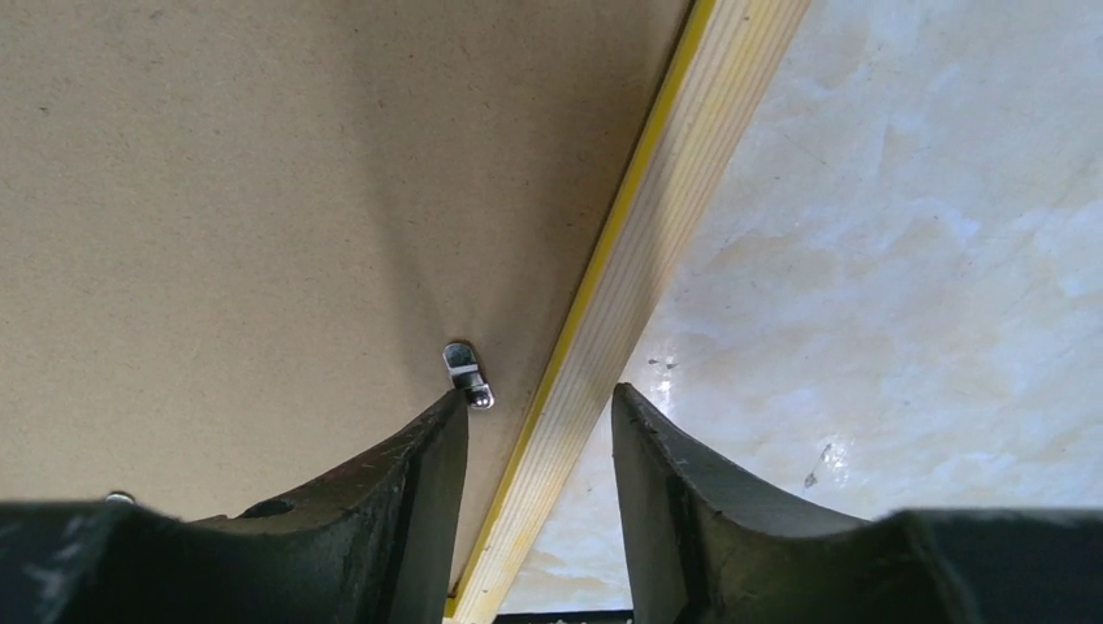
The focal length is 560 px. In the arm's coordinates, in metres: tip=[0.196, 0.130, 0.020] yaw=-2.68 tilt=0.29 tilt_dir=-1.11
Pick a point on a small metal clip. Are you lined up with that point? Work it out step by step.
Small metal clip: pixel (466, 373)
Going straight down, the gripper lands at: (537, 377)
Gap right in the picture ≈ -0.020 m
Gap up in the picture ≈ 0.000 m
Picture right, in the arm's axes = (cos(yaw), sin(yaw)) = (cos(-2.68), sin(-2.68)) = (-0.895, -0.445)
Picture up, in the arm's axes = (-sin(yaw), cos(yaw)) = (0.445, -0.895)
Move = gap right × picture right + gap up × picture up = -0.020 × (-0.895, -0.445) + 0.000 × (0.445, -0.895) = (0.018, 0.009) m
New position = tip + move = (0.196, 0.130) + (0.018, 0.009) = (0.214, 0.139) m
Length of the move = √(0.018² + 0.009²) = 0.02012 m
Lined up (within 0.02 m)? 0.02012 ≥ 0.02, so no
